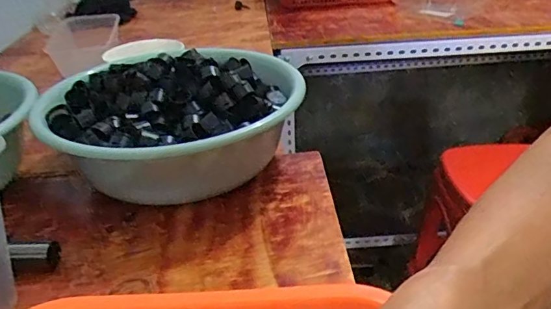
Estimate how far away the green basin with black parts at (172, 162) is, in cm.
56.1
